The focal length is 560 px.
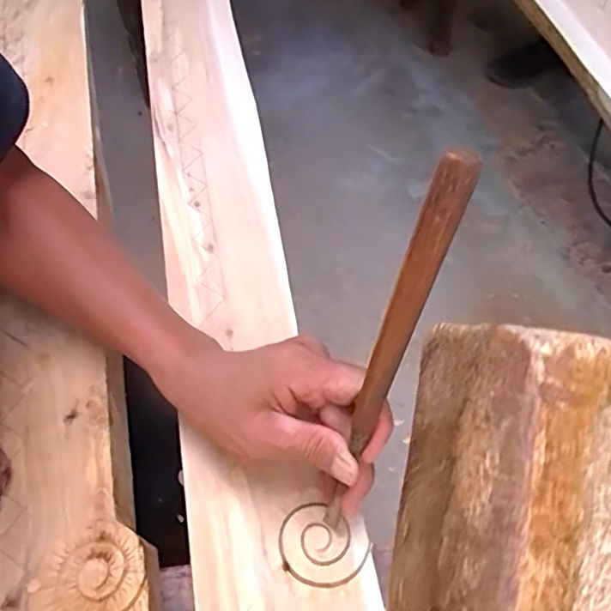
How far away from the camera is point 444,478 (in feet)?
0.361

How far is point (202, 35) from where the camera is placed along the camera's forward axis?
25.64 inches

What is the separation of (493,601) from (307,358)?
0.756 ft

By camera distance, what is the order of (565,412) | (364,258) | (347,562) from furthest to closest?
(364,258) > (347,562) > (565,412)

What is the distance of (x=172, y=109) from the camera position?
58.7cm

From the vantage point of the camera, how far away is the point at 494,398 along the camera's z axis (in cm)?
10.0

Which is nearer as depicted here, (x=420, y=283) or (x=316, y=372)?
(x=420, y=283)

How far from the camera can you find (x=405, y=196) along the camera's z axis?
1301 millimetres

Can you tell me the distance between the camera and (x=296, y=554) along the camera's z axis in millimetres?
363

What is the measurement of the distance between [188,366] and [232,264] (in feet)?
0.465

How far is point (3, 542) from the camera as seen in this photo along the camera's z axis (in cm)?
37.3

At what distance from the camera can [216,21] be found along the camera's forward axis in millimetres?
659

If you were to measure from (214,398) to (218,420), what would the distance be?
0.046ft

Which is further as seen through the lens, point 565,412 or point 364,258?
point 364,258

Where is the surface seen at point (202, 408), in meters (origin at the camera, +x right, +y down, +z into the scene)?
(-0.064, 0.065, 0.347)

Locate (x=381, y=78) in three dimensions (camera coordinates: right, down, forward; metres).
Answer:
(0.205, -0.612, 1.500)

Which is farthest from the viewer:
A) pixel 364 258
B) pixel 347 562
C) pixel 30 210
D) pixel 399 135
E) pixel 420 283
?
pixel 399 135

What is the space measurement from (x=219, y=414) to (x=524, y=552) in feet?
0.859

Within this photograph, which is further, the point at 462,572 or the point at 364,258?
the point at 364,258

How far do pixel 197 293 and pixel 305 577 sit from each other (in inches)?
9.26

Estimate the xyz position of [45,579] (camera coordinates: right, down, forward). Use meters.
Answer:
(-0.170, 0.179, 0.363)

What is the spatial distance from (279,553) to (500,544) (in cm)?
29.8

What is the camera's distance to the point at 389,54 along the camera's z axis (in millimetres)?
1502
